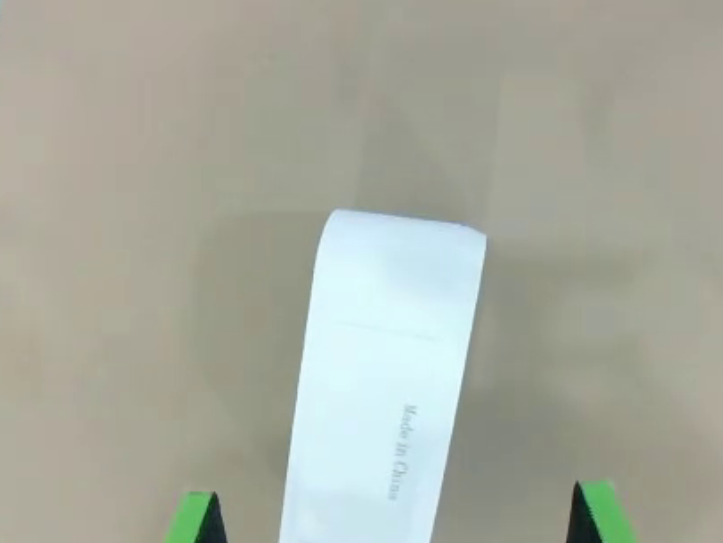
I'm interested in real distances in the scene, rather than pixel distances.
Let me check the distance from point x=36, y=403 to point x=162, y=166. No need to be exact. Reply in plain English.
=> roughly 5 inches
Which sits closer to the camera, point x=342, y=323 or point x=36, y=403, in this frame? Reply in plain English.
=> Looks like point x=342, y=323.
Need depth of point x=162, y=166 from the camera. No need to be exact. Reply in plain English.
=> 10 inches or so.
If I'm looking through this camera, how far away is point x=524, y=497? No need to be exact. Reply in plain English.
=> About 10 inches from the camera.
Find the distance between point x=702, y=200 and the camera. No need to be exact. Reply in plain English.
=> Its depth is about 9 inches.
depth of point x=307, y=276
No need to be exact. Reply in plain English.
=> Looks like 10 inches.
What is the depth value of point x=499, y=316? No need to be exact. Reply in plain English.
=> I'd say 10 inches.
